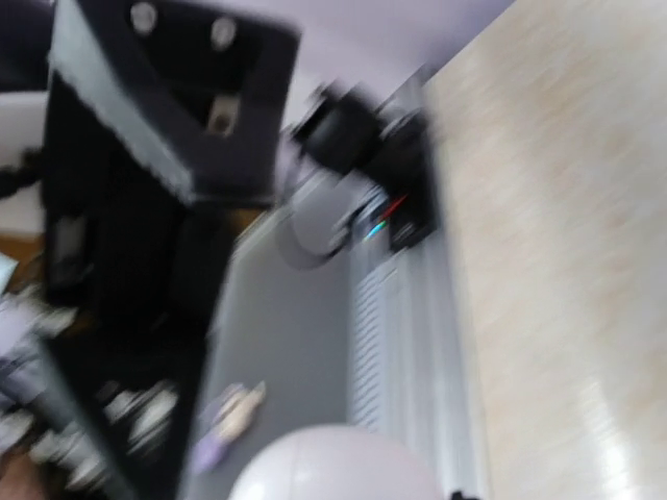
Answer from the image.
distance the surface at [179, 265] to the surface at [617, 176]: 324 mm
depth to the surface at [334, 332]: 570 mm
the surface at [557, 38] depth: 497 mm
